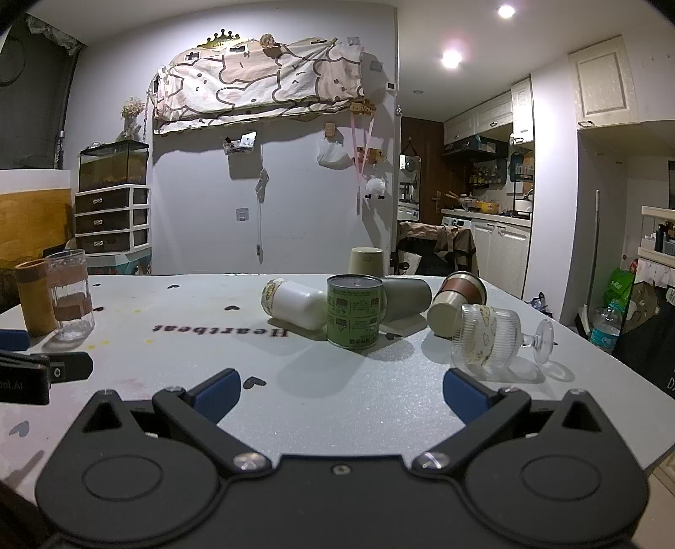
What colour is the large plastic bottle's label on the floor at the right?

blue

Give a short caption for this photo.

A robot gripper faces a white table with assorted cups, glasses and a can, with a kitchen in the background.

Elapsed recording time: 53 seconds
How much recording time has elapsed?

53 seconds

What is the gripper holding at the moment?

nothing

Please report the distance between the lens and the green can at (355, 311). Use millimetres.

About 383 millimeters.

